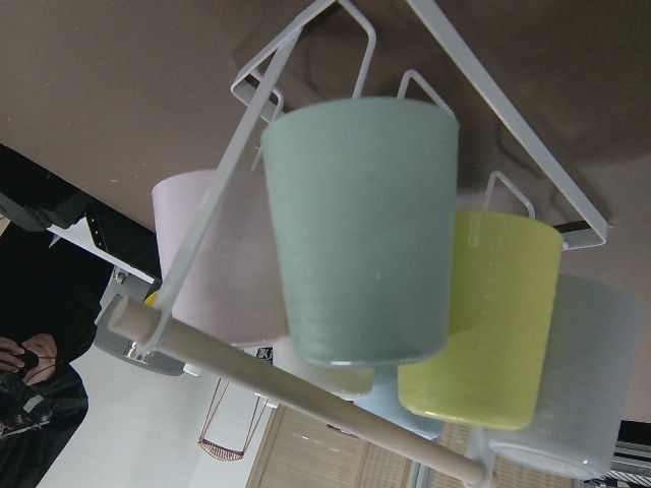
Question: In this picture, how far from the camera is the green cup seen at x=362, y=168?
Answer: approximately 0.147 m

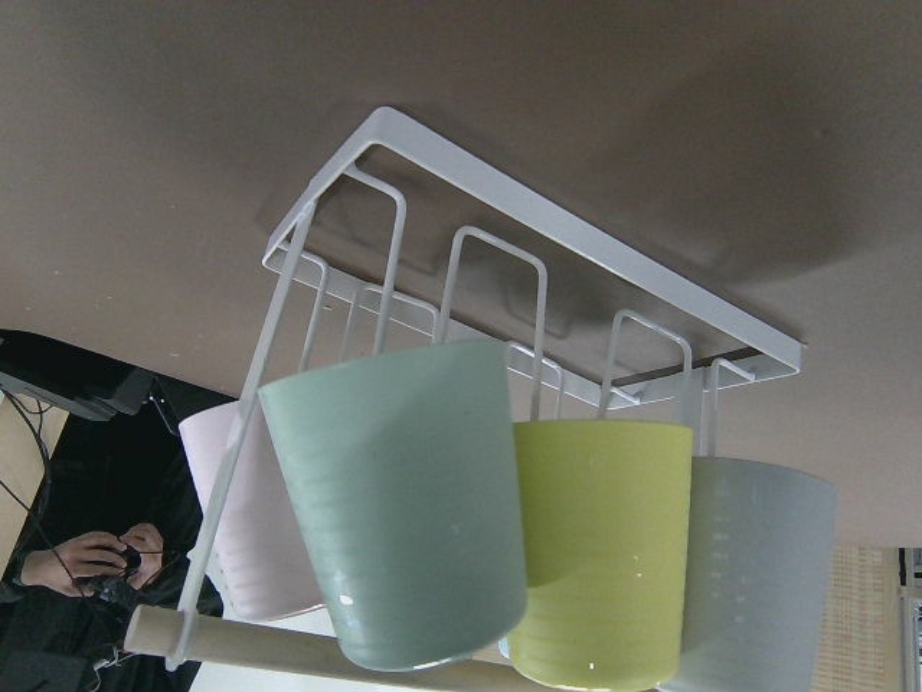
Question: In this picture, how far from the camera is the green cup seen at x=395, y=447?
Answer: approximately 0.171 m

